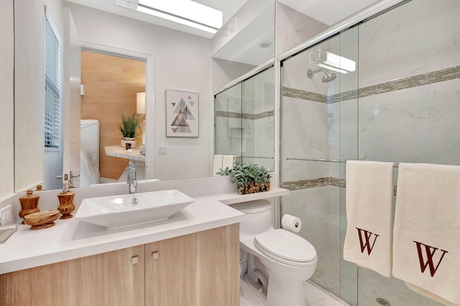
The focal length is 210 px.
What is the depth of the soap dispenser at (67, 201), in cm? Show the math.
Edge pixels: (66, 183), (66, 219)
True span ≈ 19.4 cm
Span in the image = 219 - 183 = 36 px
Distance = focal length * true span / span in the image = 210 * 19.4 / 36 = 113.2 cm
